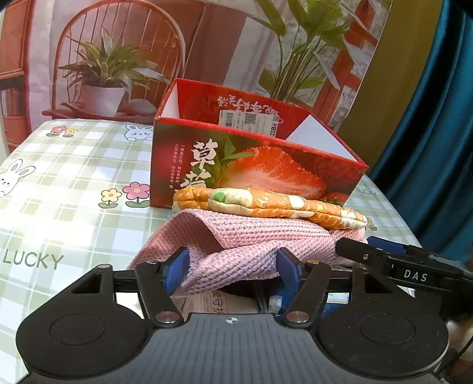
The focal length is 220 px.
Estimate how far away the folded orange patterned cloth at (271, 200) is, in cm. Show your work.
Actual size: about 2.2 cm
Edge pixels: (269, 218), (273, 191)
Apparent size = sqrt((273 - 269)^2 + (218 - 191)^2) = 27 px
Distance from the camera = focal length * actual size / apparent size = 220 * 2.2 / 27 = 17.9 cm
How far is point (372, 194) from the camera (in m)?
0.514
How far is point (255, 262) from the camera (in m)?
0.131
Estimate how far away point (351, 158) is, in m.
0.319
